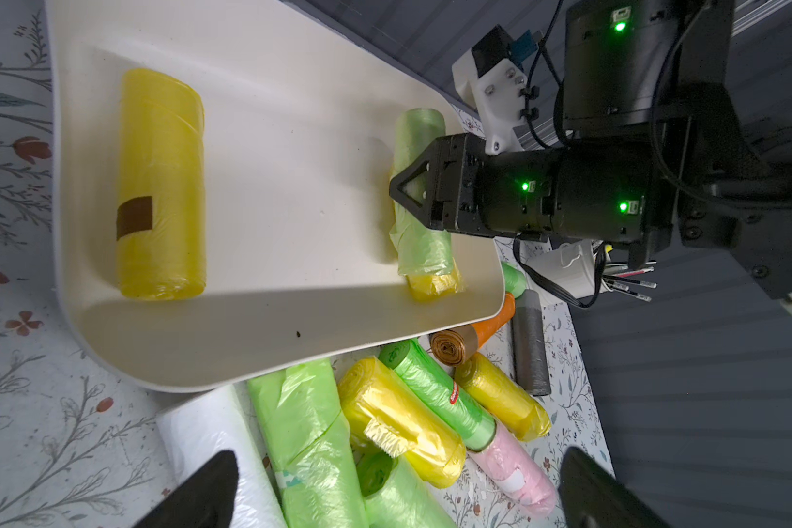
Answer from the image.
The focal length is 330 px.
How far should the end effector advance along its axis to be level with the white roll at pixel 204,427?
(A) 0.04 m
(B) 0.06 m

B

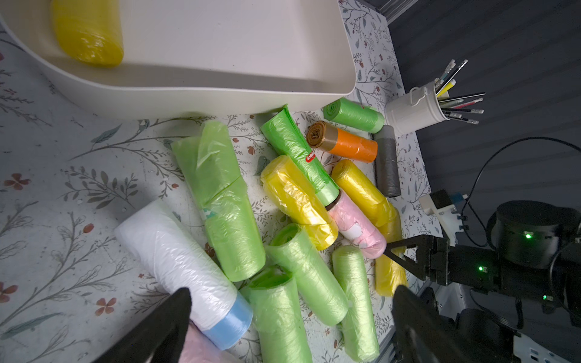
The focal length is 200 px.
How far should the end effector advance along its axis to be level with the white roll at pixel 152,233?
(A) 0.11 m
(B) 0.07 m

B

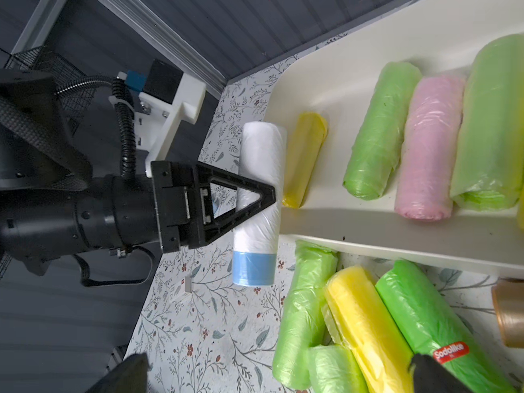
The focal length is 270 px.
How far should the end effector advance along its axis to be level with the pink roll at pixel 422,201?
(A) 0.24 m
(B) 0.16 m

B

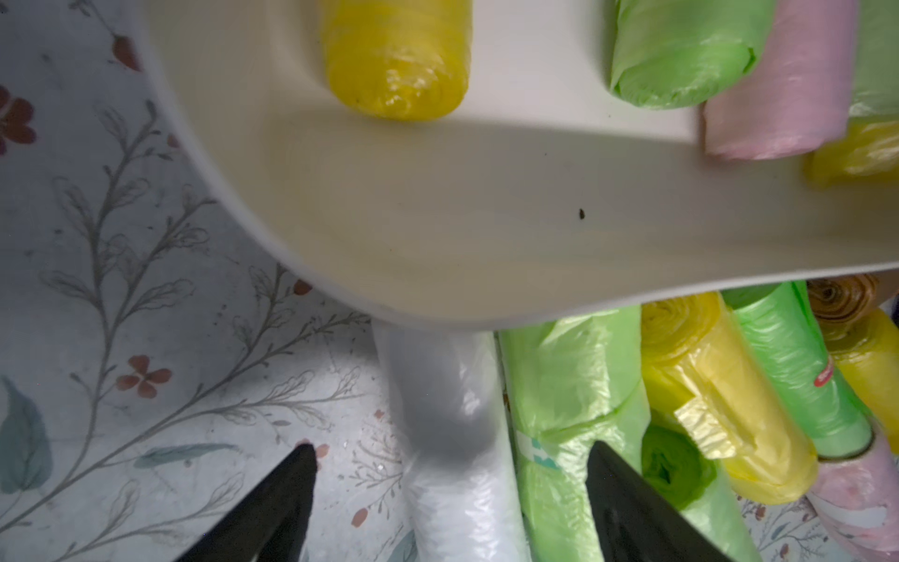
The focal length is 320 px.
How far should the end effector advance along its axis to be level with the glossy white roll at pixel 441,369 (metres)? Round it.

0.01 m.

